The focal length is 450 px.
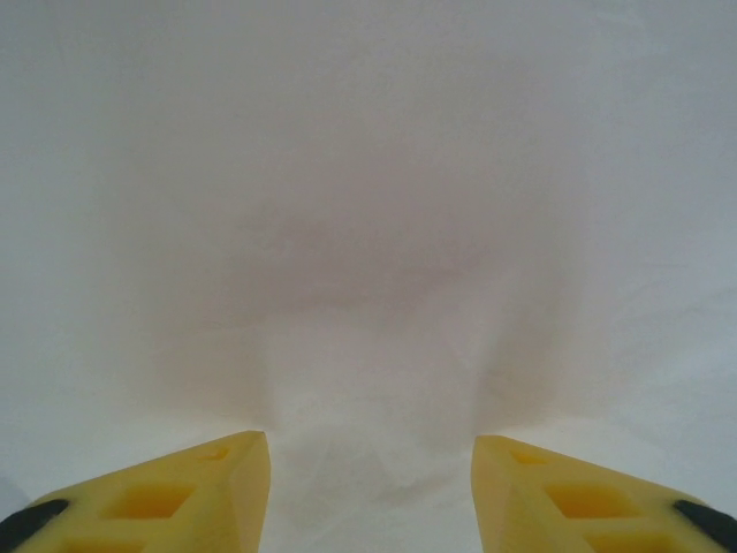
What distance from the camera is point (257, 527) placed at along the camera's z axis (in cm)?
8.6

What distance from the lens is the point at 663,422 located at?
0.099m

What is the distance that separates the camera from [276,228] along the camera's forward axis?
3.26 inches

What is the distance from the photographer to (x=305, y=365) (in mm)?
93

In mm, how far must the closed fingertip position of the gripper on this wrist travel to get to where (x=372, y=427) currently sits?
7

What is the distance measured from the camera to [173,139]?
0.252ft

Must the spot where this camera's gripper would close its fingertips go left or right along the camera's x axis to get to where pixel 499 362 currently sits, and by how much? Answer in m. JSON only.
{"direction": "right", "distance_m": 0.026}

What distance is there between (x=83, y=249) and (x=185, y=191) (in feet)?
0.077

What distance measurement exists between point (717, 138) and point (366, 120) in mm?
62

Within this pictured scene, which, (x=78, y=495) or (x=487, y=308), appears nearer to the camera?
(x=78, y=495)

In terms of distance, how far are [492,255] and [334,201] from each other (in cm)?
3.1

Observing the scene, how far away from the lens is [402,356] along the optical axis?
0.303 feet

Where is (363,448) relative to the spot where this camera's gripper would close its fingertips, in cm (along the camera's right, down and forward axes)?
(-0.2, 0.1, 0.7)

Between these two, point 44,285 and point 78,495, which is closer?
point 78,495

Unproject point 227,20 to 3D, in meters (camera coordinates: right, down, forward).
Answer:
(-0.022, -0.040, 0.070)

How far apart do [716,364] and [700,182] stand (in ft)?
0.131

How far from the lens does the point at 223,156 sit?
0.078m

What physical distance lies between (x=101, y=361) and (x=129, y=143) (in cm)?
4.5

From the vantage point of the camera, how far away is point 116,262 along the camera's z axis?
85 mm

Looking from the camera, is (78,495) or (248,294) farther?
(248,294)

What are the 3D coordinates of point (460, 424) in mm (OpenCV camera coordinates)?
(20, 31, 98)

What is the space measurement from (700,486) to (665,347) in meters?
0.039

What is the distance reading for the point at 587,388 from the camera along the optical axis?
9.6 centimetres

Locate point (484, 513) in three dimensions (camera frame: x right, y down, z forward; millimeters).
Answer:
(22, 44, 85)
